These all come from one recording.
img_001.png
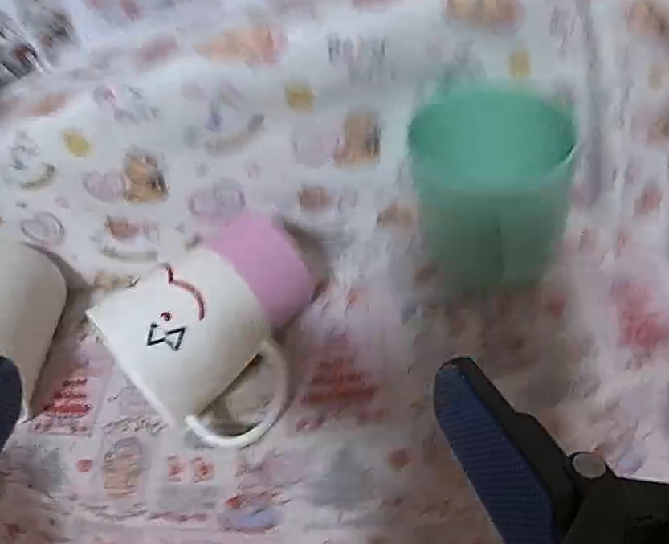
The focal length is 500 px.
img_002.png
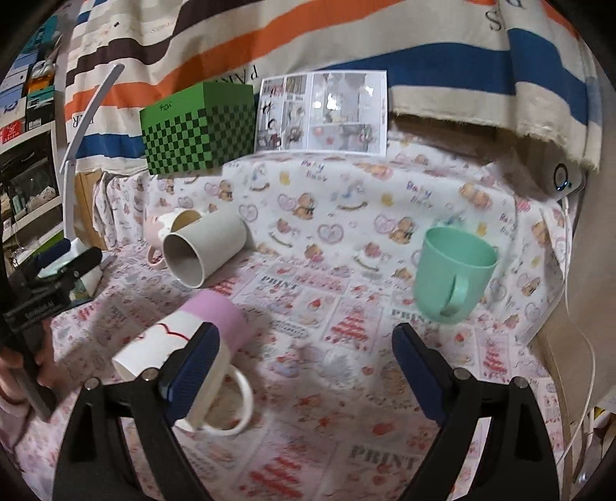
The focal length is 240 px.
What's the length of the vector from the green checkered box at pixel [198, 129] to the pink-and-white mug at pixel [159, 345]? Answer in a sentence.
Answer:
It comes to 0.287m.
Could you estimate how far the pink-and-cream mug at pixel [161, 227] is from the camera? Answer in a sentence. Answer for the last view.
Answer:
It's 0.325m away.
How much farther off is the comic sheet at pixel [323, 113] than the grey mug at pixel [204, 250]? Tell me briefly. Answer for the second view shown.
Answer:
About 0.059m further away.
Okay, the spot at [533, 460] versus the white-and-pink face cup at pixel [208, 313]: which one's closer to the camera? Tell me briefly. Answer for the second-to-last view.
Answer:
The spot at [533, 460], by the look of it.
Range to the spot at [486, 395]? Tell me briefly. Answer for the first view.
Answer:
About 0.096m.
